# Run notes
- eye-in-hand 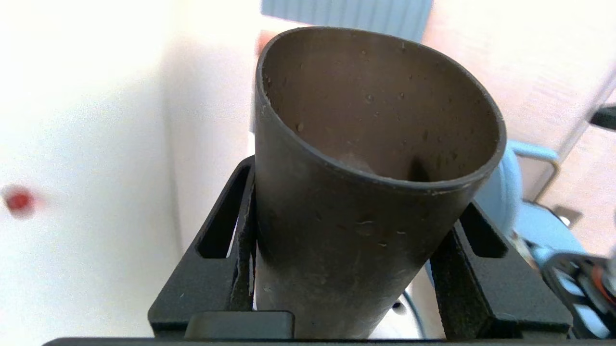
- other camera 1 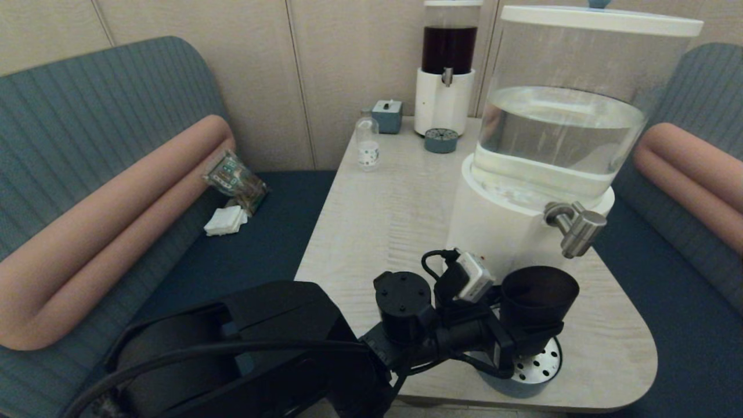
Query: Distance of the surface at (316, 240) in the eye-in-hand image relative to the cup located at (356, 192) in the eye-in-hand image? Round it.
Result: 0.02 metres
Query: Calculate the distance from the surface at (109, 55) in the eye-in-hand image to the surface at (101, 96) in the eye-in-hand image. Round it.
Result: 0.01 metres
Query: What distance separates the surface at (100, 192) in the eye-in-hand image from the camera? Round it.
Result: 0.10 metres
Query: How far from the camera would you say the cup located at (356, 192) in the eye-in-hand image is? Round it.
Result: 0.06 metres
